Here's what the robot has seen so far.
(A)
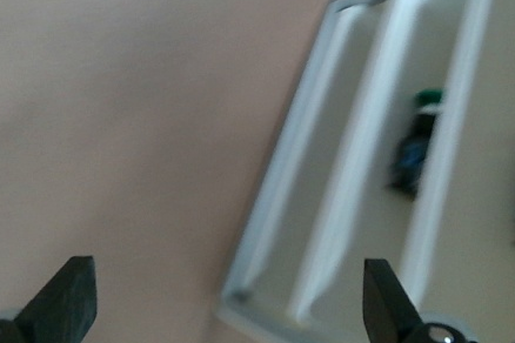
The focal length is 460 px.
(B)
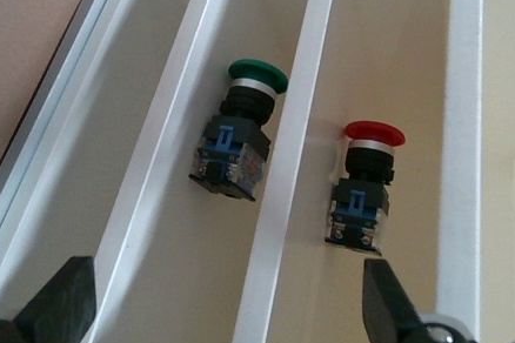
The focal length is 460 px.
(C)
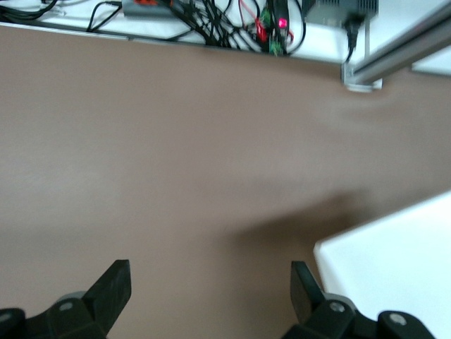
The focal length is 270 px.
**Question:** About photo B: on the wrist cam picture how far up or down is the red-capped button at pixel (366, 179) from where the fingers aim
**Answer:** Up by 1.1 centimeters

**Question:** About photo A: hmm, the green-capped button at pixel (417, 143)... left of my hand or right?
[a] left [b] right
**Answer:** b

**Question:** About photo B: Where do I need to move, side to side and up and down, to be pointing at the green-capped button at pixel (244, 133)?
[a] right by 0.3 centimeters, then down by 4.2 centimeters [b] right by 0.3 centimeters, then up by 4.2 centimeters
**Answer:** b

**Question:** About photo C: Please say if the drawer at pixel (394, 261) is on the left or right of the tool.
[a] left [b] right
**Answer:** b

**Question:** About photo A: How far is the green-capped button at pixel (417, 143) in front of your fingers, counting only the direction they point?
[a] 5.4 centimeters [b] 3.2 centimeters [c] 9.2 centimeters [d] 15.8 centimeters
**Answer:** d

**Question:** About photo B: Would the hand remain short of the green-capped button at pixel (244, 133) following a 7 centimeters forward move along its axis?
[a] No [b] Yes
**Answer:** b

